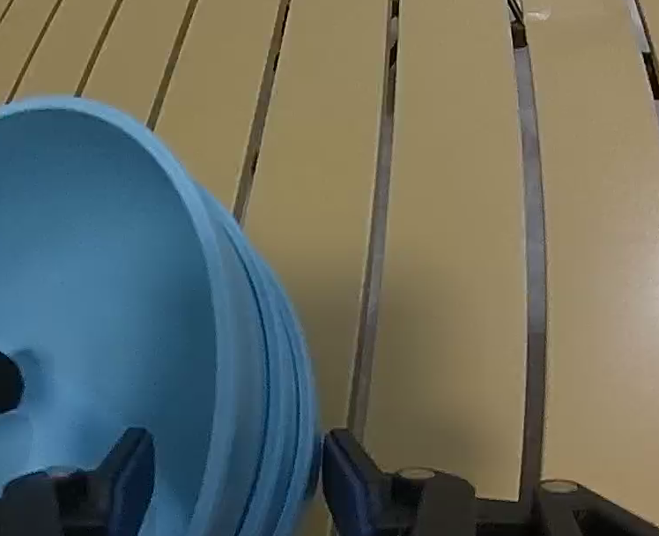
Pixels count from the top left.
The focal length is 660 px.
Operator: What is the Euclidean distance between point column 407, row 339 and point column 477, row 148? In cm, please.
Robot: Close to 8.5 cm.
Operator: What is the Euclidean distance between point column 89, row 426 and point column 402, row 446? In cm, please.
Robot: Close to 9.9 cm.
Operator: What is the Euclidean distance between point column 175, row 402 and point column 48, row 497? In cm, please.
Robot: Close to 8.6 cm.
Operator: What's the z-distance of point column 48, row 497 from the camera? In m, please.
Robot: Its depth is about 0.082 m.
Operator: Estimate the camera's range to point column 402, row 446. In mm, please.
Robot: It's about 208 mm away.
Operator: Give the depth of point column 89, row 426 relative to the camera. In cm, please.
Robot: The depth is 18.1 cm.
